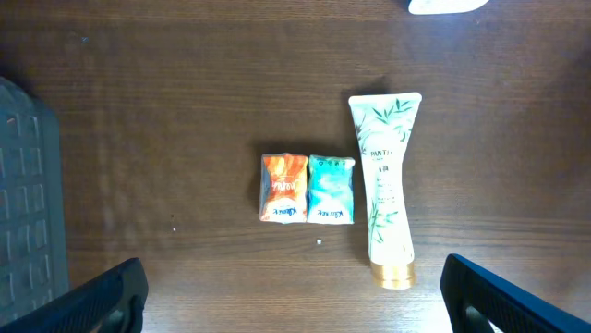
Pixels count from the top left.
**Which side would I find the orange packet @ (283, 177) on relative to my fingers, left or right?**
Left

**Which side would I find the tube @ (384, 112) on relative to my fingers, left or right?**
Right

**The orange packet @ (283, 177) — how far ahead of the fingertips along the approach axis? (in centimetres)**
~21.8 centimetres

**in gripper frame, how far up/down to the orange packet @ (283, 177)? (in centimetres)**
Down 8.2 centimetres

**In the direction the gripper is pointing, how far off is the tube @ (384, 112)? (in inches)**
~9.7 inches

